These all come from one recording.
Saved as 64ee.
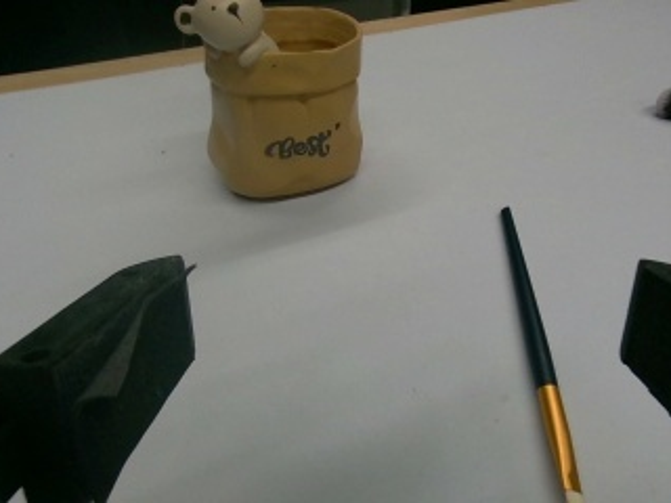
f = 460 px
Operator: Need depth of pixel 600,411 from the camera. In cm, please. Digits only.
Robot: 15.6
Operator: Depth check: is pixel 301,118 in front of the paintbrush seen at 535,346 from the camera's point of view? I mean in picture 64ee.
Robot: No.
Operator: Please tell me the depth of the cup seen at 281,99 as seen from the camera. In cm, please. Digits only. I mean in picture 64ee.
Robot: 21.0
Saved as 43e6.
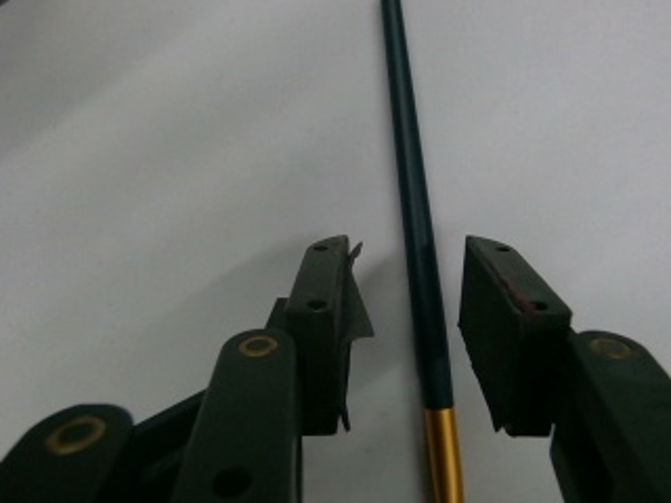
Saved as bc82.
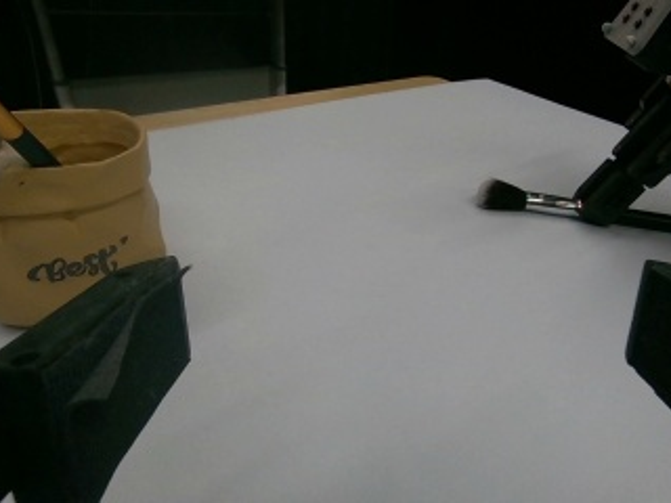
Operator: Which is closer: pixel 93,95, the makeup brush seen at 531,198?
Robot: makeup brush seen at 531,198
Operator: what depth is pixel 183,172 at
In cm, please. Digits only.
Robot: 34.8
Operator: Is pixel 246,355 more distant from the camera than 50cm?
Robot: No.
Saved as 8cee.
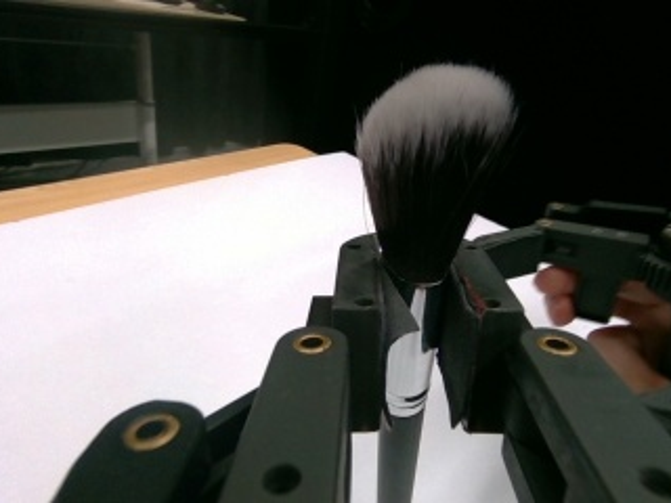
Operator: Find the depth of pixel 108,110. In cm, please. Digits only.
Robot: 164.0
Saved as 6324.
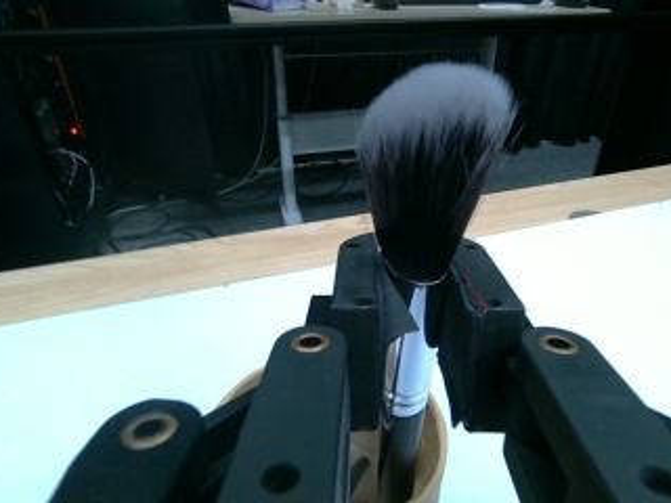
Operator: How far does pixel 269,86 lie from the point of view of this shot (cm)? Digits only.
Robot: 154.4
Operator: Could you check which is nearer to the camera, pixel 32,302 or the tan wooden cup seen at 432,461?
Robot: tan wooden cup seen at 432,461
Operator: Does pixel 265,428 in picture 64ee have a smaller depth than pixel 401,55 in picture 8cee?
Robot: Yes.
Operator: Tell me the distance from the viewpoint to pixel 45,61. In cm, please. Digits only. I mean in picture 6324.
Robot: 154.2
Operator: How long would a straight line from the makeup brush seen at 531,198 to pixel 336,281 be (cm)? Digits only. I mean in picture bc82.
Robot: 17.3
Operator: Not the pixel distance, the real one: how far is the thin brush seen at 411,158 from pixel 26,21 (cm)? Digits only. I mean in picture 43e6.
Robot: 10.7
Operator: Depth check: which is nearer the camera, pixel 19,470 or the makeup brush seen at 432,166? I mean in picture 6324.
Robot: makeup brush seen at 432,166
